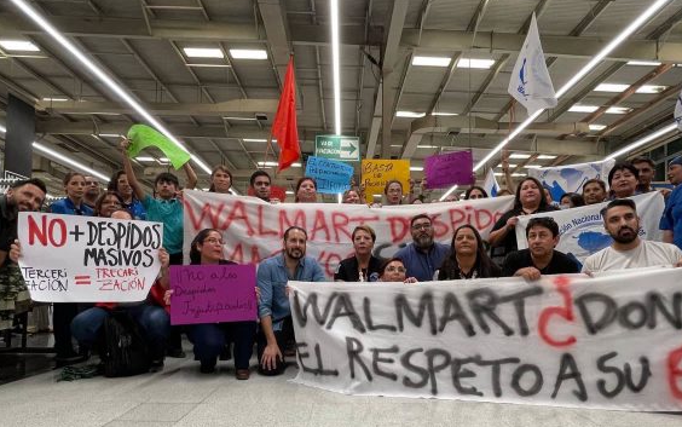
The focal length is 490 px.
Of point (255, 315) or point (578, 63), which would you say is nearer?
point (255, 315)

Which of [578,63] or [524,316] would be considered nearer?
[524,316]

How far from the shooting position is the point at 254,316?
339 cm

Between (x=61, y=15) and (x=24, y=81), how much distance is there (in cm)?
392

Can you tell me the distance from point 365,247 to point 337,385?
1.20 metres

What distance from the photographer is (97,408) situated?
257 centimetres

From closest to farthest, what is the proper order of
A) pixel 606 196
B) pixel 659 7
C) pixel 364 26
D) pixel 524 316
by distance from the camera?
pixel 524 316 → pixel 606 196 → pixel 659 7 → pixel 364 26

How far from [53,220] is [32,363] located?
1.39 metres

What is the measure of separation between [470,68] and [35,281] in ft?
28.8

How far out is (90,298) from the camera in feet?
10.9

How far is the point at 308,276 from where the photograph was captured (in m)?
3.66

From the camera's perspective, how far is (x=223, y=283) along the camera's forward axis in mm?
3372

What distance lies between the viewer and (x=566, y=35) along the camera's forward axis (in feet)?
27.9

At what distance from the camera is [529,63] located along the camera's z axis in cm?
514

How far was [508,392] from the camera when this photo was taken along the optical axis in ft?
8.77

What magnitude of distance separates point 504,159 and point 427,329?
8.33 ft

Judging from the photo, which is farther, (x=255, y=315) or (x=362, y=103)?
(x=362, y=103)

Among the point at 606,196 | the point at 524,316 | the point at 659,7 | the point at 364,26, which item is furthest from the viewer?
the point at 364,26

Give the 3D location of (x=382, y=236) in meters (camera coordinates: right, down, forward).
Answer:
(0.39, 0.21, 4.58)

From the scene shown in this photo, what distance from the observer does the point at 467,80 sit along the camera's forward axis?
34.6 ft

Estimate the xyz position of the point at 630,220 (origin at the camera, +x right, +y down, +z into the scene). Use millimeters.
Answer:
(1736, 44, 2946)

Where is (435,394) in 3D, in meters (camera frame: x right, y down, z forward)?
(0.53, 1.02, 2.76)

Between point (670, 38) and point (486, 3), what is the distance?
369 centimetres
